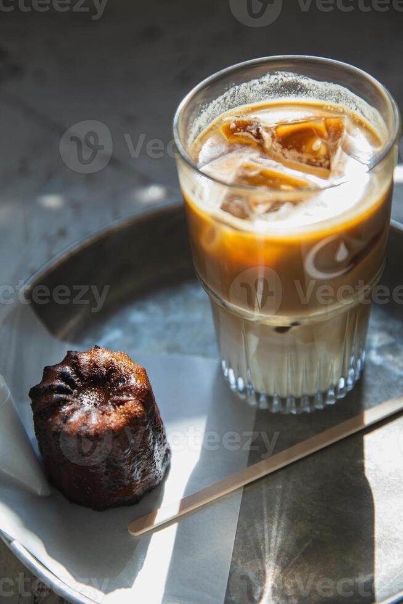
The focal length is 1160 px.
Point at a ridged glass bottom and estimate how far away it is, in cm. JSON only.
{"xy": [293, 359], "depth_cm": 45.9}
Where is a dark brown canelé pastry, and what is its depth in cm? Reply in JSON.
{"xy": [100, 428], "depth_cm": 41.2}
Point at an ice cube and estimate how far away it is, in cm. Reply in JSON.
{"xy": [292, 140], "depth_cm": 42.7}
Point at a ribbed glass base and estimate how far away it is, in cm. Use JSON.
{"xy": [294, 400], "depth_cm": 47.3}
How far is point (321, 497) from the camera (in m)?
0.436
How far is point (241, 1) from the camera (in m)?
0.688
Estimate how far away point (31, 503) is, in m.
0.436
